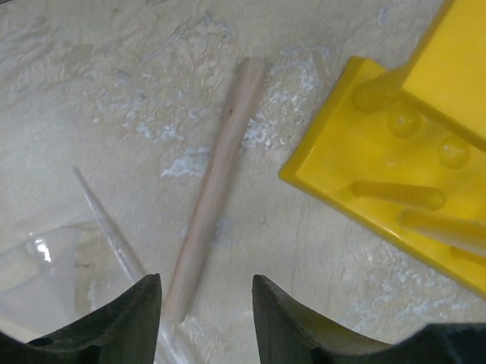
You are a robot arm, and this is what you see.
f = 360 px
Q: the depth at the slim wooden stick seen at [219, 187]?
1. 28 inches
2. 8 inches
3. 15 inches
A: 2
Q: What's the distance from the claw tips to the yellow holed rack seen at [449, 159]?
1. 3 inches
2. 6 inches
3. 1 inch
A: 2
